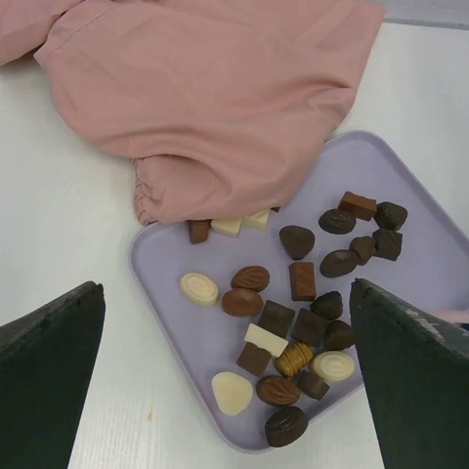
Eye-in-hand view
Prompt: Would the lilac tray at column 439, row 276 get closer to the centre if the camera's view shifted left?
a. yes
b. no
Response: b. no

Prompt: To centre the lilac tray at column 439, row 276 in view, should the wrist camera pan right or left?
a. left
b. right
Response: b. right

